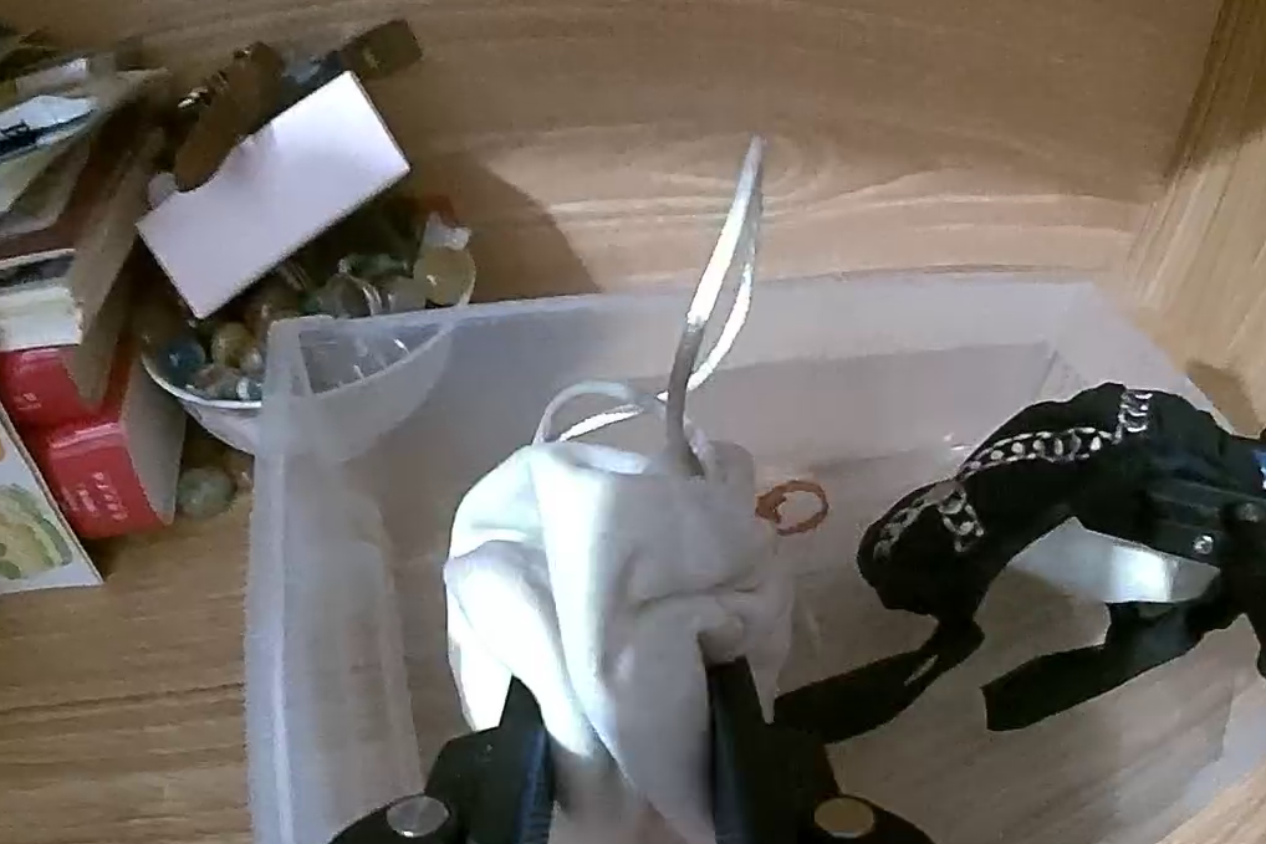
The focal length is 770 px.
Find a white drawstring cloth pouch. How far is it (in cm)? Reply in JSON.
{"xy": [605, 571], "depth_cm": 10.0}
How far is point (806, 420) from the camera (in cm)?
23.4
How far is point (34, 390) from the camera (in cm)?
14.7
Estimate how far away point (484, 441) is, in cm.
20.1
